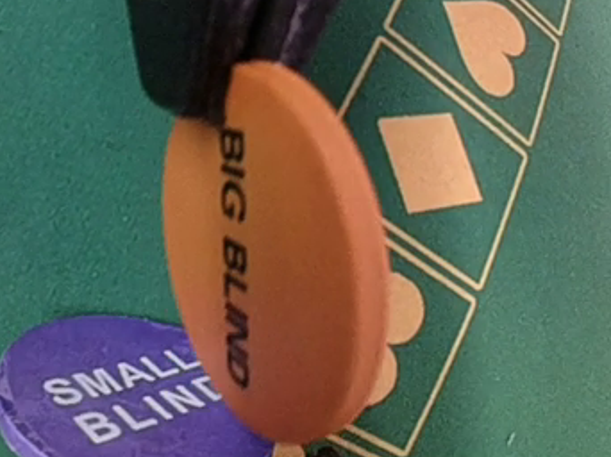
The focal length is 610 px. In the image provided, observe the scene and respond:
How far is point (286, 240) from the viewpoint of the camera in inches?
2.52

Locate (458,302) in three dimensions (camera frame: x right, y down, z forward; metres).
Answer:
(0.038, 0.019, 0.147)

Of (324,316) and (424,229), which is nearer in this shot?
(324,316)

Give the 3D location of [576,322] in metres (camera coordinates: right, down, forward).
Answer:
(0.079, 0.028, 0.165)

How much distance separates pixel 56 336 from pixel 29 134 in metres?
0.041

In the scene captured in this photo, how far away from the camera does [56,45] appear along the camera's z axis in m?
0.114

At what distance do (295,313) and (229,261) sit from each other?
1.4 centimetres

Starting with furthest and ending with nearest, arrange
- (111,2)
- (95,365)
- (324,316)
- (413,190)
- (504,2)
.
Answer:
(504,2), (413,190), (111,2), (95,365), (324,316)

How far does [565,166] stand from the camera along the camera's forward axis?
17.0 cm

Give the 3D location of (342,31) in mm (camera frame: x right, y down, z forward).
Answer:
(10, -48, 143)

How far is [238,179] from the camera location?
2.73 inches

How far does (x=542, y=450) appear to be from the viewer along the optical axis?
0.506ft

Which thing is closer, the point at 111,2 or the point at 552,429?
the point at 111,2

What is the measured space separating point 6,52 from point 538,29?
0.152 meters

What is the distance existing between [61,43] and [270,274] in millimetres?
79

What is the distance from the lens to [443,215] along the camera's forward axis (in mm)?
149

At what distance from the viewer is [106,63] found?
0.388 feet

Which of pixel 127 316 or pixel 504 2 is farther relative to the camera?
pixel 504 2

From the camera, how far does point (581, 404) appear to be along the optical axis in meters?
0.163

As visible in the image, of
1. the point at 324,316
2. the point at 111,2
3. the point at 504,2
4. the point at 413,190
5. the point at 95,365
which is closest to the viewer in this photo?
the point at 324,316

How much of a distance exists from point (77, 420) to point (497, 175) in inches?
4.76

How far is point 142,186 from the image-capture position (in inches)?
4.67

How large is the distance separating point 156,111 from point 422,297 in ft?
0.244
